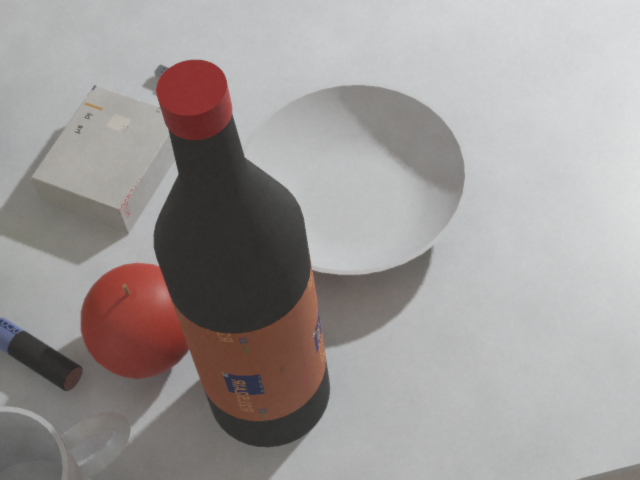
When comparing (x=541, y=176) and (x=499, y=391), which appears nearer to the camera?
(x=499, y=391)

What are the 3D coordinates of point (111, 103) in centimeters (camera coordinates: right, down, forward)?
(-14.5, -9.5, 87.1)

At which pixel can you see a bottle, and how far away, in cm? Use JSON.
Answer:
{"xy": [238, 270], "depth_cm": 59.3}

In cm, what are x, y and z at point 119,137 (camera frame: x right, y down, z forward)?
(-13.7, -7.0, 85.5)

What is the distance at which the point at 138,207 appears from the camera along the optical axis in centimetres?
84.8

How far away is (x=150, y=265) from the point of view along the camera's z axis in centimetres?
76.9

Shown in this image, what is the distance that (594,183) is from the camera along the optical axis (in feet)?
2.76

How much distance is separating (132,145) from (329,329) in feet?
0.61

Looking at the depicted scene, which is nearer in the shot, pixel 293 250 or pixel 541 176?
pixel 293 250

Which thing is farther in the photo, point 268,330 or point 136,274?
point 136,274

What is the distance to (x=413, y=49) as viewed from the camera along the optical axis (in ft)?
3.00

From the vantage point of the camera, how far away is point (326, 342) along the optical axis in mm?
794

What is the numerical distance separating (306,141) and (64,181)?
0.17 m

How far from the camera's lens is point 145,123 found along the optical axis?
860 millimetres

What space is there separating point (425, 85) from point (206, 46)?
16.7cm

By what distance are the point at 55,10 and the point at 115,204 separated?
21.5cm

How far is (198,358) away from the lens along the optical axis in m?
0.68

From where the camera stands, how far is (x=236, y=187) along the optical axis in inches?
22.39
